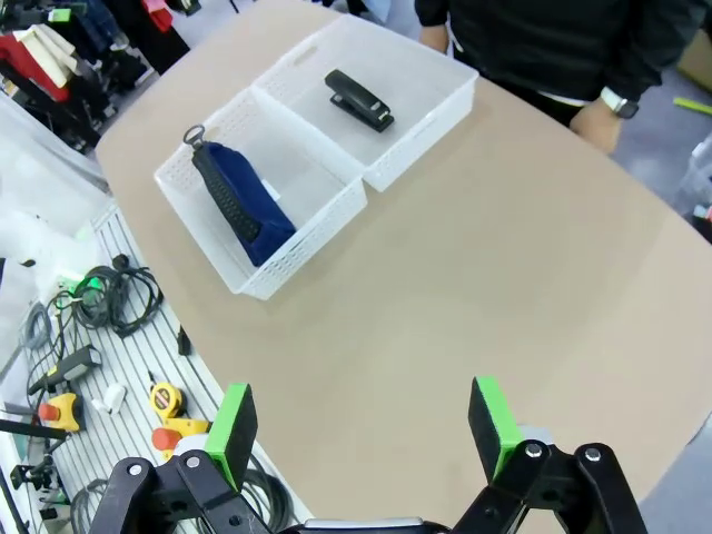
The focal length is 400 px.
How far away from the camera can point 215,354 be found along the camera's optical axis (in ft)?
1.727

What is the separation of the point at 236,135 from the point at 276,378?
40.1 centimetres

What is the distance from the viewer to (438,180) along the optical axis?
1.718ft

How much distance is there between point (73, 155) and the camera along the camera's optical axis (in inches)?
74.50

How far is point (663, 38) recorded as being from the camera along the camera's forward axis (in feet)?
1.155

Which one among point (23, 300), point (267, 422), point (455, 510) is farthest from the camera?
point (23, 300)

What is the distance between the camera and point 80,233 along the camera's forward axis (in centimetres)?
90.5

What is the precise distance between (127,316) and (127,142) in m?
0.383

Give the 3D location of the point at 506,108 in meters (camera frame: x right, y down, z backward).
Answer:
(0.221, -0.246, -0.534)

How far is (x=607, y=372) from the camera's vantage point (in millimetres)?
387

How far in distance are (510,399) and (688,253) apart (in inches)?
12.10

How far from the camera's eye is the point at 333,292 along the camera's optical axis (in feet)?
1.676

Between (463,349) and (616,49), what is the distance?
1.629 ft

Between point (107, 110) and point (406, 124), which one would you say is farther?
point (107, 110)

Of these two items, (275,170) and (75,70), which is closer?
(275,170)

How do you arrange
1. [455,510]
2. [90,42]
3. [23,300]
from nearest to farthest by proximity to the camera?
[455,510], [90,42], [23,300]

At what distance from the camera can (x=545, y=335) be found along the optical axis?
0.422 meters

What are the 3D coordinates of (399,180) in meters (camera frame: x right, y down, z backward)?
(0.059, -0.129, -0.541)

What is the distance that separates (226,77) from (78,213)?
149.7 cm

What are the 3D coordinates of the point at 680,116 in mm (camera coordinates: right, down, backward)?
(1518, -748, -1347)

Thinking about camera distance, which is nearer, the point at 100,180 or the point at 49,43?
the point at 49,43

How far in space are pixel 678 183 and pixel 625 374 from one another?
1.451 metres

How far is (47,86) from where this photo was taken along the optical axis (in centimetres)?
134.0
